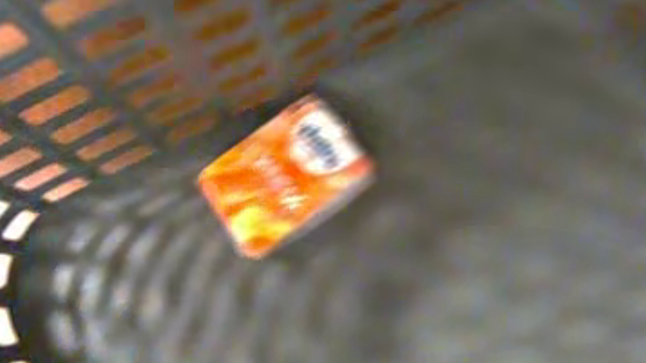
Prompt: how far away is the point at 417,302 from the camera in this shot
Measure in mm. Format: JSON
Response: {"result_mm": 308}

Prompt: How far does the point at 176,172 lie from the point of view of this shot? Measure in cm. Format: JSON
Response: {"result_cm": 32.3}

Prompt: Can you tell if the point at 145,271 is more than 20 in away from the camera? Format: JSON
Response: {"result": false}

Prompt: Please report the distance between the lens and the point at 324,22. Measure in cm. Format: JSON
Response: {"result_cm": 28.7}

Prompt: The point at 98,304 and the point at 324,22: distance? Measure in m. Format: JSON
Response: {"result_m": 0.186}

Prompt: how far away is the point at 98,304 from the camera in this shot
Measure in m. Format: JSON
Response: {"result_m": 0.311}

